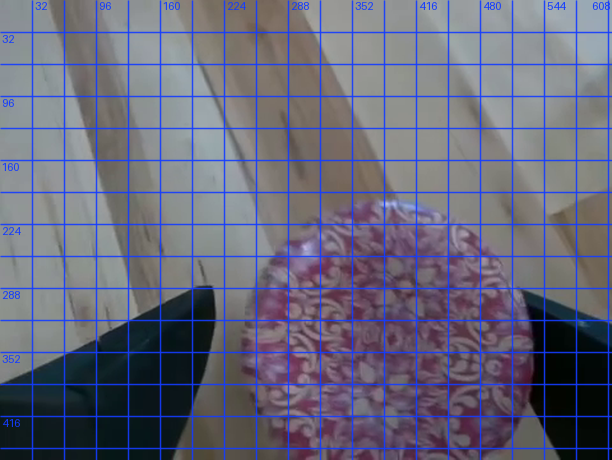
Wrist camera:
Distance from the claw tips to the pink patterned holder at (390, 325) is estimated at 2.9cm.
